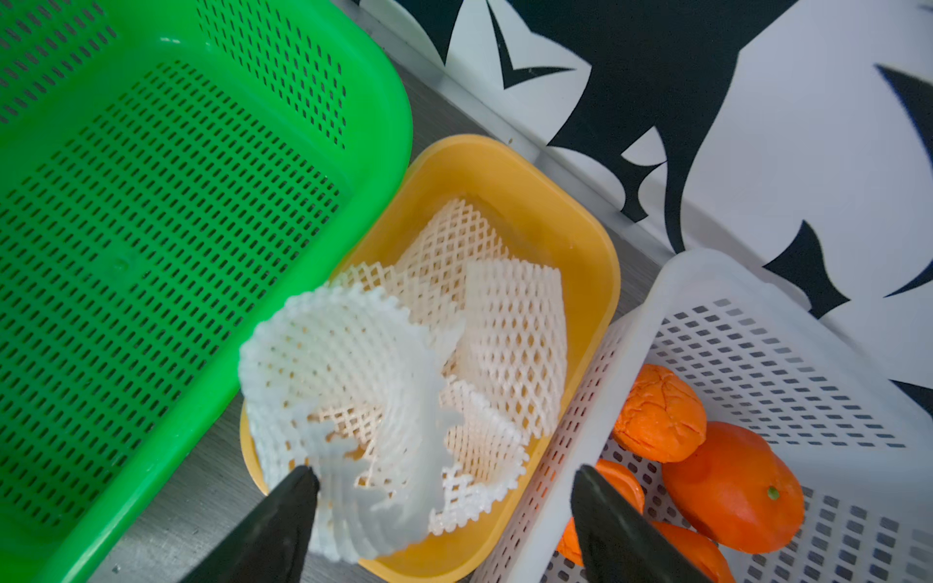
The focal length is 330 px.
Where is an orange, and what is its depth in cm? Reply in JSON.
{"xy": [659, 428], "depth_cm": 21.9}
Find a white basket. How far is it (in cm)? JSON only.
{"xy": [779, 379], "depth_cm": 23.3}
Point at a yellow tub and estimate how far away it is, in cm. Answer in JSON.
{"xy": [549, 231], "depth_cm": 25.5}
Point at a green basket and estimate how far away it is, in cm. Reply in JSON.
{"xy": [205, 128], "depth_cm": 24.9}
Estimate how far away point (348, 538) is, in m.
0.10
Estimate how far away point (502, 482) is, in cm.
16.2
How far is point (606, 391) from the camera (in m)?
0.17
